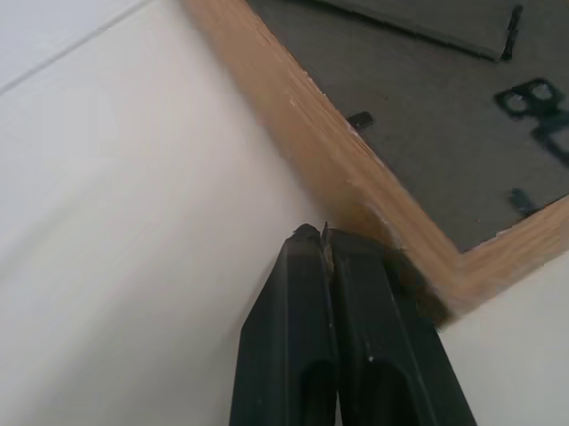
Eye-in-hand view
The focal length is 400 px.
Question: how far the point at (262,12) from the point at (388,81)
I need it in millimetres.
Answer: roughly 55 mm

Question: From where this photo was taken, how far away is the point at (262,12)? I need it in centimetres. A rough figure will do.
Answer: roughly 14 cm

